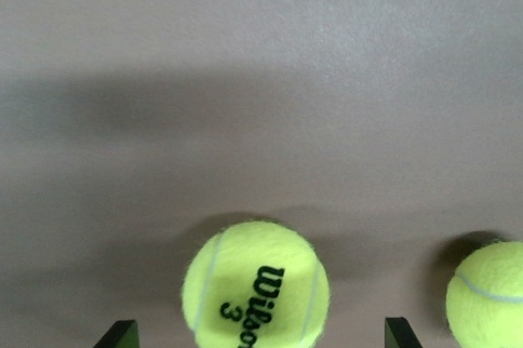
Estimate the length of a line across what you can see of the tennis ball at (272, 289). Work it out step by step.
Actual span: about 6.2 cm
Endpoints: (191, 330), (321, 265)
Span in the image = sqrt((321 - 191)^2 + (330 - 265)^2) = 145 px
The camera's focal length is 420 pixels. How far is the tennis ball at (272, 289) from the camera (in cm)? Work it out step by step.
Distance from the camera = focal length * actual span / span in the image = 420 * 6.2 / 145 = 18.0 cm
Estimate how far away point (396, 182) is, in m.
0.219
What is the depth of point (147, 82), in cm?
19.6
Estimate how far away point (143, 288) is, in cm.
22.2
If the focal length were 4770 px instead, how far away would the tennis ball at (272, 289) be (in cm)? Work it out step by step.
Distance from the camera = focal length * actual span / span in the image = 4770 * 6.2 / 145 = 204.0 cm
